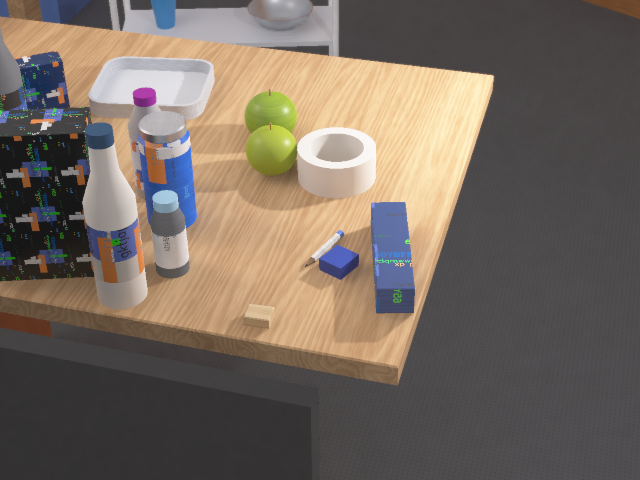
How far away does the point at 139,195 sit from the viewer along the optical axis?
151.3 cm

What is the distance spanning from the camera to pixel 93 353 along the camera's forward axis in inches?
32.07

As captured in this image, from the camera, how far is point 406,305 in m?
1.302

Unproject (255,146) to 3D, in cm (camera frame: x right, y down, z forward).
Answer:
(-8.9, -12.8, 151.8)

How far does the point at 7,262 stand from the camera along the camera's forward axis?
135.0 centimetres

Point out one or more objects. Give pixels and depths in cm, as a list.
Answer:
- block (339,262): 136.2 cm
- jar (167,161): 137.6 cm

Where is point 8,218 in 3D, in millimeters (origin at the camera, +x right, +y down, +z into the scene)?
(-370, -26, 1312)

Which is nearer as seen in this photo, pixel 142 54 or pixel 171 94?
pixel 171 94

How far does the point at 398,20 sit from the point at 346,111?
2.169 meters

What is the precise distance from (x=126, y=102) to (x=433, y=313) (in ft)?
3.448

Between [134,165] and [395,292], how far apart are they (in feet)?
1.387

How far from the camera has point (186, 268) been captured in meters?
1.373

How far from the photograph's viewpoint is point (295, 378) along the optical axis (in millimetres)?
2356

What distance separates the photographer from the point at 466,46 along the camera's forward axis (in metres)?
3.621

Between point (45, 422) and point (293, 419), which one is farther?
point (45, 422)

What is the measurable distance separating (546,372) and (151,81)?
1097mm

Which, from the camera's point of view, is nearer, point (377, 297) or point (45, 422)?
point (45, 422)

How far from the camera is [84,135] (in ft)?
4.110
